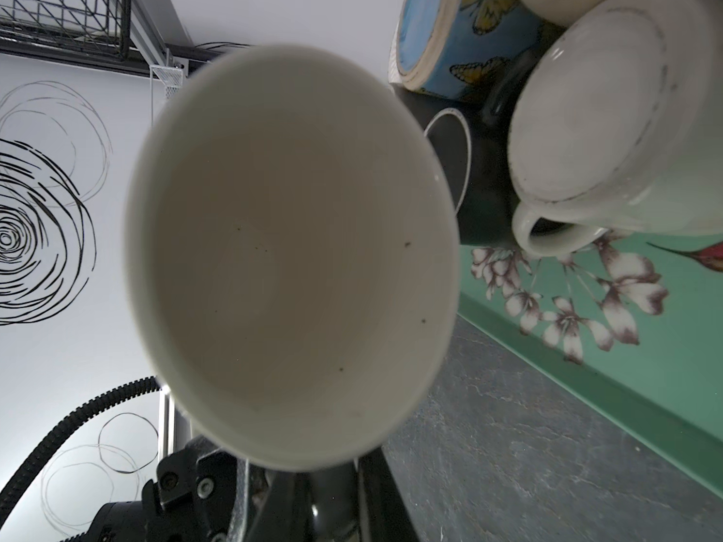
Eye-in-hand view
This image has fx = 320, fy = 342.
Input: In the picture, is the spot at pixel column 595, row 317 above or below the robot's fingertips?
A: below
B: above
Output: B
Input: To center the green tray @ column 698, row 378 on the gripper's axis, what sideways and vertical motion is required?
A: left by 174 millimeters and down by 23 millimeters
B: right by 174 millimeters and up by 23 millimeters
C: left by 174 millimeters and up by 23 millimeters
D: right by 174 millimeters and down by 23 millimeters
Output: D
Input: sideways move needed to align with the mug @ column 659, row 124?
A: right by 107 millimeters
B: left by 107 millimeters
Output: A
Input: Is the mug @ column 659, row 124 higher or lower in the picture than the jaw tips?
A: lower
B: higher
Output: B
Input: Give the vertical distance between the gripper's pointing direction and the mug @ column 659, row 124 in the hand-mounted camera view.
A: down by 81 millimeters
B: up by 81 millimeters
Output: B
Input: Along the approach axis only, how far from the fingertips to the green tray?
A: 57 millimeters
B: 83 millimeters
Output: A
